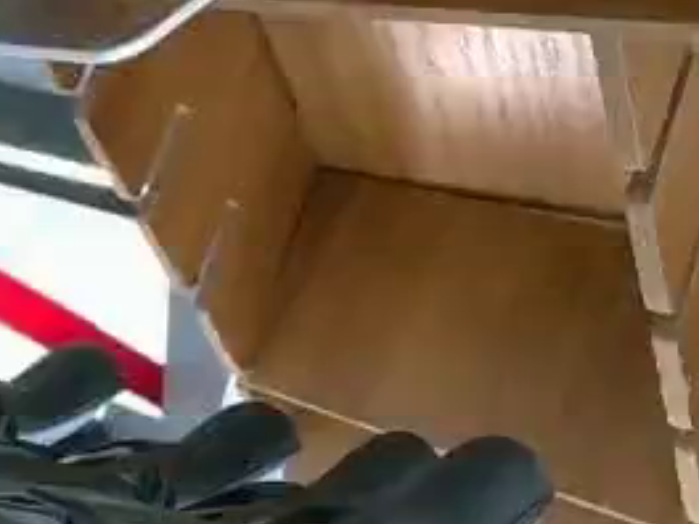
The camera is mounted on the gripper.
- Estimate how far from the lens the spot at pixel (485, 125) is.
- 219 mm or so.
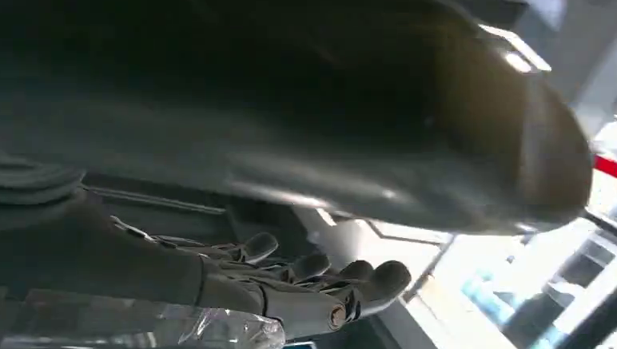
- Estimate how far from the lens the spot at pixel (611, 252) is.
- 2379 mm or so.
